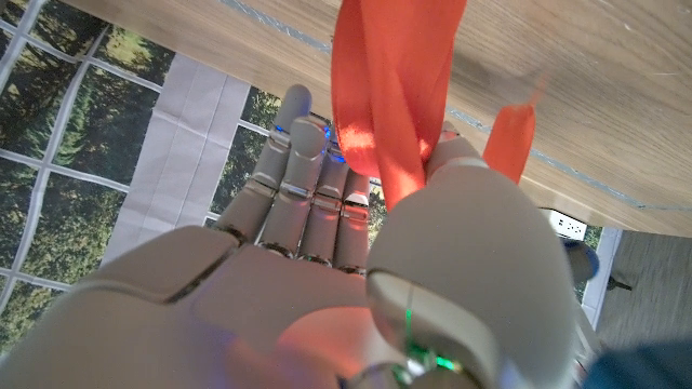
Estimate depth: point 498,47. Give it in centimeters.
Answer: 22.1 centimeters
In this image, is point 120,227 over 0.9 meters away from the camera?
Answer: no
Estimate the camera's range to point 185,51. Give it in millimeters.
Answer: 476 millimeters
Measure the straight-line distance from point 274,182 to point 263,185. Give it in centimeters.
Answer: 0.5 centimeters
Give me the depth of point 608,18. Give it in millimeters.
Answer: 169 millimeters
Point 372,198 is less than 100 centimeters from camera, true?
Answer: yes
